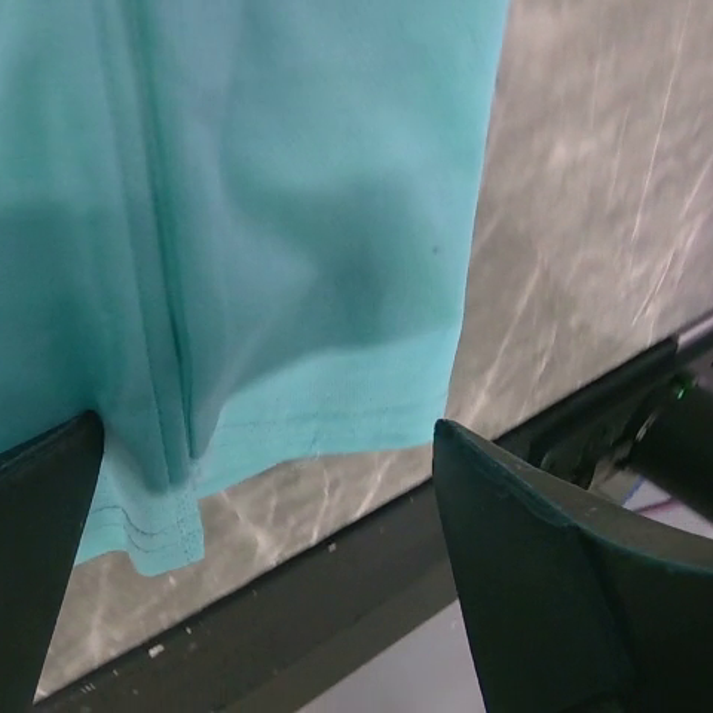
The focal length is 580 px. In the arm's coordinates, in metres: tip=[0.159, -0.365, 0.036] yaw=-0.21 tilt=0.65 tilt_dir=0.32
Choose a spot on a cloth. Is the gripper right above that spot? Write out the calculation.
Cloth: pixel (180, 219)
Going straight down, the gripper lands at: (230, 394)
Gap right in the image ≈ -0.008 m
Gap up in the image ≈ 0.051 m
Image right, in the arm's axes = (cos(yaw), sin(yaw)) = (cos(-0.21), sin(-0.21)) = (0.978, -0.208)
Image up, in the arm's axes = (-sin(yaw), cos(yaw)) = (0.208, 0.978)
Move = gap right × image right + gap up × image up = -0.008 × (0.978, -0.208) + 0.051 × (0.208, 0.978) = (0.003, 0.052) m
New position = tip + move = (0.159, -0.365) + (0.003, 0.052) = (0.162, -0.313) m
Distance to move = √(0.003² + 0.052²) = 0.052 m
Lined up (within 0.02 m)? 0.052 ≥ 0.02, so no
